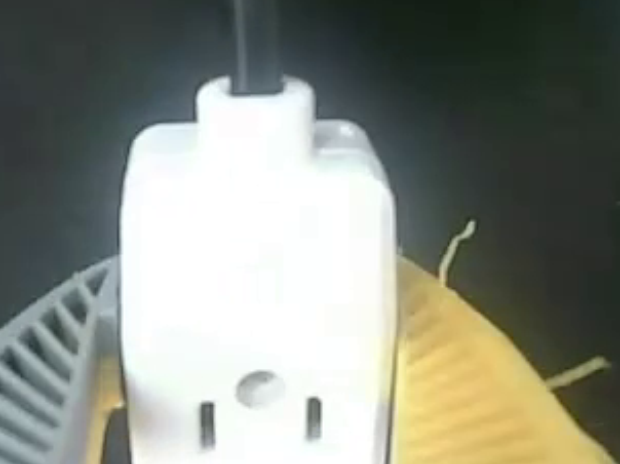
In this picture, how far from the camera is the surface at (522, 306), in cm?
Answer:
Roughly 18.8 centimeters.
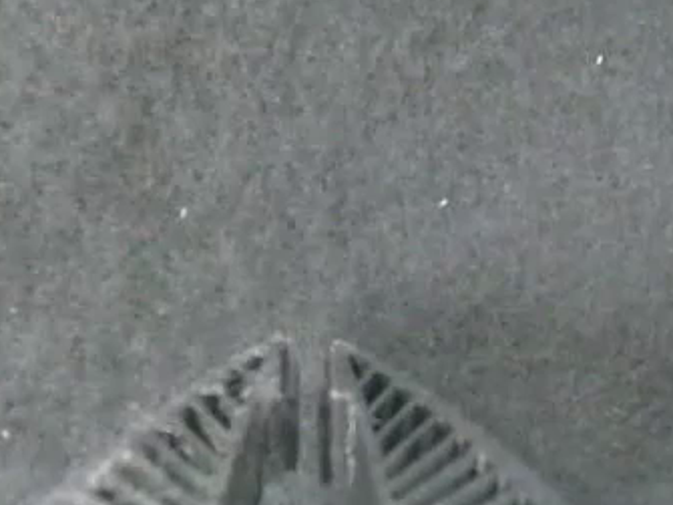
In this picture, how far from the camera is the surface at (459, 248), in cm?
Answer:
Roughly 13.5 centimeters.
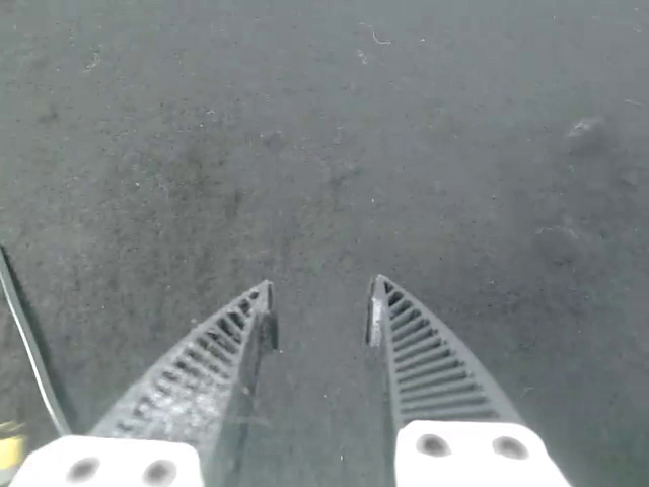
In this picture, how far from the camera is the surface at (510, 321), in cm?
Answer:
Roughly 19.4 centimeters.
